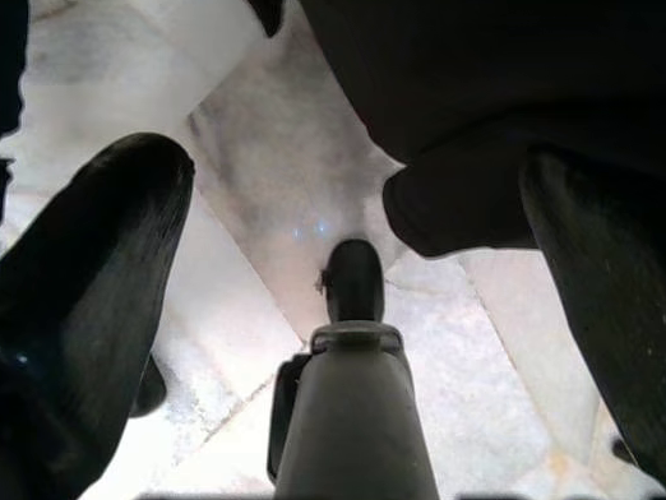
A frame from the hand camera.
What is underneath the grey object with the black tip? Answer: A pale tiled floor
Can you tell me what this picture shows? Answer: A close view looking past two dark gripper fingers and a grey, black-tipped object toward a pale, marbled tile floor, with a large dark shape at the upper right.
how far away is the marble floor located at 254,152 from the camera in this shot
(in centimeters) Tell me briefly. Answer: 61.5cm.
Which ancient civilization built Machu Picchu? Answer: The Inca
